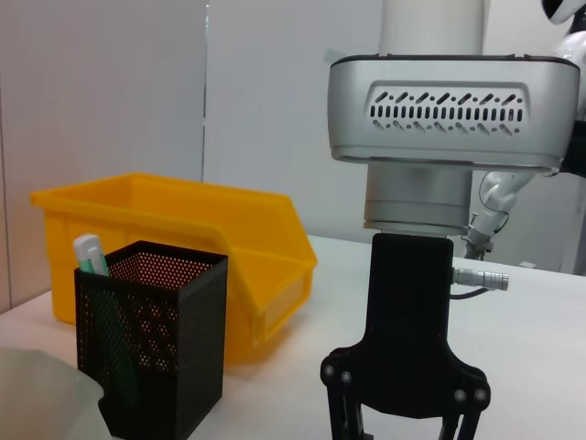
Prompt: From the pen holder near [150, 345], how far is the trash can near [197, 348], in millimetres?
Response: 34

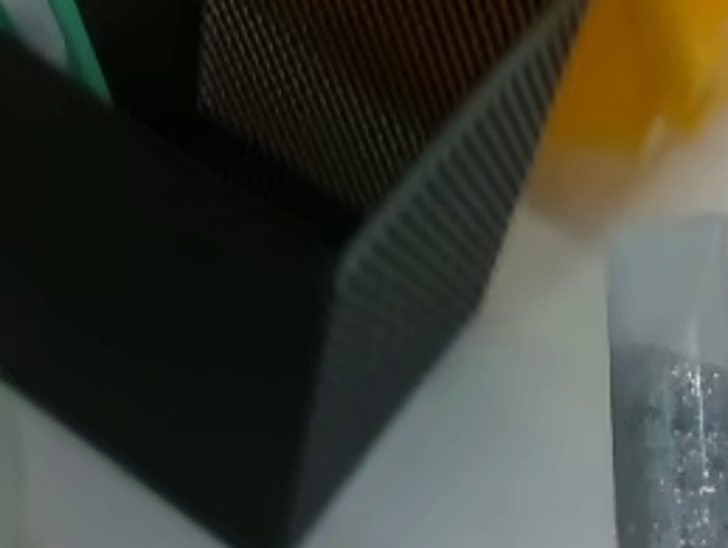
Prompt: From the point at [35, 411], how far is the point at [192, 259], in millimetres?
Response: 93

